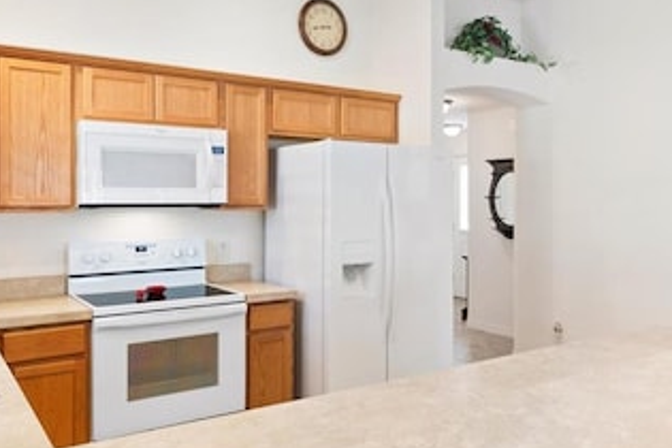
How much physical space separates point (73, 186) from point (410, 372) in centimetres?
214

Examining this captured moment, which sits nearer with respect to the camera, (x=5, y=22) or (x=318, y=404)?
(x=318, y=404)

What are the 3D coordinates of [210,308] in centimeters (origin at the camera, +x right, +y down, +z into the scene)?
(-63, 42, 326)

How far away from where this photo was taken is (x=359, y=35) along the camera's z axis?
4.48 meters

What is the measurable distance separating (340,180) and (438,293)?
99cm

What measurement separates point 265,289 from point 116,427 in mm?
1073

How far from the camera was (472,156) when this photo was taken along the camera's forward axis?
7.23m

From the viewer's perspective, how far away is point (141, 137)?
3338 mm

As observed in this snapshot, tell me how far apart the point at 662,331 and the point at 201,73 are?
8.63 feet

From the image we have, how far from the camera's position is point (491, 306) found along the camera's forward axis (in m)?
7.01

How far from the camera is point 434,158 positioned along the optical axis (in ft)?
12.7

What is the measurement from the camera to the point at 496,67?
14.3ft

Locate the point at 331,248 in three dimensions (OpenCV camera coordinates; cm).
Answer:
(-2, 13, 345)

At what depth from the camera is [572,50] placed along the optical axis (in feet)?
14.7

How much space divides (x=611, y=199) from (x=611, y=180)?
0.43ft

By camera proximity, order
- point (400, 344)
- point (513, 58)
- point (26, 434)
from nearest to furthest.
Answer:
1. point (26, 434)
2. point (400, 344)
3. point (513, 58)

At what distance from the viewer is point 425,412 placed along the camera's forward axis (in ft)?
3.32

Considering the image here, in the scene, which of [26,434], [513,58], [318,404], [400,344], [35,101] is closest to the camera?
[318,404]

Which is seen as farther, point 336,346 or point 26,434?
point 336,346

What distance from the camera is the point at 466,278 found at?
26.5 feet

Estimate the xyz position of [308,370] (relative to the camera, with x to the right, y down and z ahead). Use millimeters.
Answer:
(-149, 817, 3583)

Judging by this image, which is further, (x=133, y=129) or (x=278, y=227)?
(x=278, y=227)

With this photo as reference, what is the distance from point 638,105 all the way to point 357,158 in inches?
77.9
